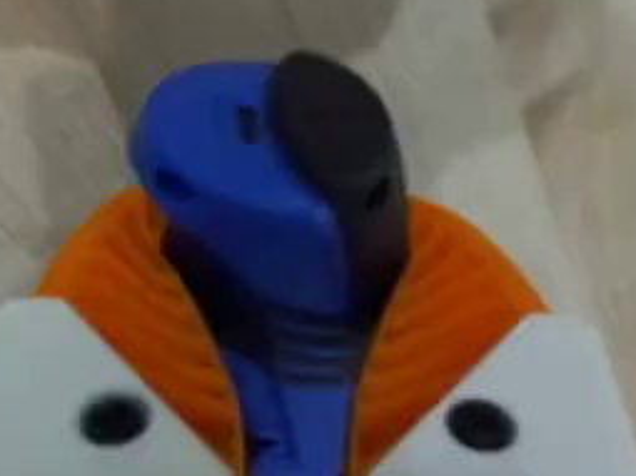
Find the depth of the spot at 350,205. I need it in cm. Format: JSON
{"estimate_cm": 16.3}

what is distance of the spot at 597,41 to the camera
I need it in cm. Format: JSON
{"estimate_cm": 23.9}

What's the spatial distance between the spot at 58,41 and the spot at 597,41 (cm)? Format: JSON
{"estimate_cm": 13.6}

What's the depth to the spot at 58,41 (cm)? Format: JSON
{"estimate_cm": 21.4}

